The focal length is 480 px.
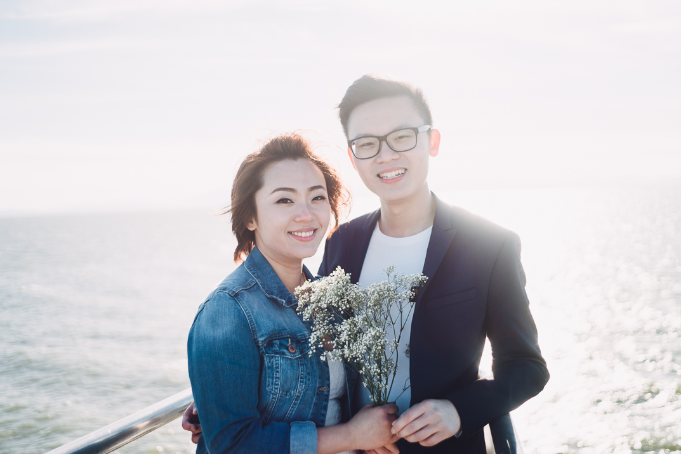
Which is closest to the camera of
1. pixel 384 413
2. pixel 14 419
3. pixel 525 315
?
pixel 384 413

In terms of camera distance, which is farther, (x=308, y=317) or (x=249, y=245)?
(x=249, y=245)

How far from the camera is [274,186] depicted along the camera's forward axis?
2.72m

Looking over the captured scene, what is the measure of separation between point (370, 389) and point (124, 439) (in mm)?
1076

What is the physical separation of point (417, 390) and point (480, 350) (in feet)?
1.53

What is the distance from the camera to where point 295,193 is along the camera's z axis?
2.73 meters

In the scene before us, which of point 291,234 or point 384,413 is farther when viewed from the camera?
point 291,234

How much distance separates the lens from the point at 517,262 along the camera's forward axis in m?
2.70

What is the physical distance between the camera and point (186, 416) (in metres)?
2.65

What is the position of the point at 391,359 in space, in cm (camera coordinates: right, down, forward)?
(25, 64, 230)

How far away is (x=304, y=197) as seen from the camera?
107 inches

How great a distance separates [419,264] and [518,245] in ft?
2.02

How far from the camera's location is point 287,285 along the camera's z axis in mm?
2762

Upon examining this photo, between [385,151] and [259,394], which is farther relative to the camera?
[385,151]

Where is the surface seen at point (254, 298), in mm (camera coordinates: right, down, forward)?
(-436, 362, 2443)

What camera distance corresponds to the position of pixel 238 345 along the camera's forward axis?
2.20 meters

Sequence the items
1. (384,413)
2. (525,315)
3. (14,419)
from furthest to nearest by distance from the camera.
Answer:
(14,419)
(525,315)
(384,413)

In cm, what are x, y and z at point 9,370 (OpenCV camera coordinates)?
(-1459, 635, 2152)

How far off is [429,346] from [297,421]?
84 cm

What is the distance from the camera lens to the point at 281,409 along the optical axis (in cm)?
234

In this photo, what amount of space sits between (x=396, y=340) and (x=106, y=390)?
19852mm

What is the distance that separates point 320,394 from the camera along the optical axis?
248cm

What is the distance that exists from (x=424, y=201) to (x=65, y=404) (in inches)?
746
